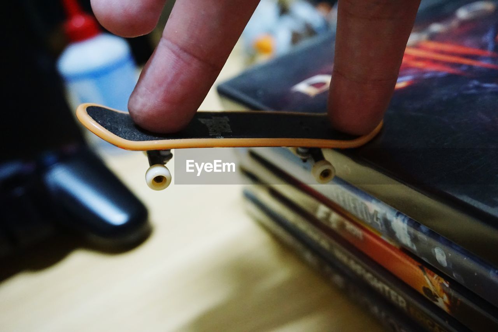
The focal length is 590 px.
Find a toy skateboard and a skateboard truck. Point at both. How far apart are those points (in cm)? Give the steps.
Toy skateboard: pixel (223, 136), depth ≈ 17.1 cm
Skateboard truck: pixel (318, 163), depth ≈ 18.0 cm
Difference across the image ≈ 3.0 cm
Depth difference = 18.0 − 17.1 = 0.9 cm
Distance = √(difference across the image² + depth difference²) = √(3.0² + 0.9²) = 3.1 cm
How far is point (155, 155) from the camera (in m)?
0.172
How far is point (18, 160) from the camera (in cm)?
26.0
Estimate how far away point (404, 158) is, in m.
0.175
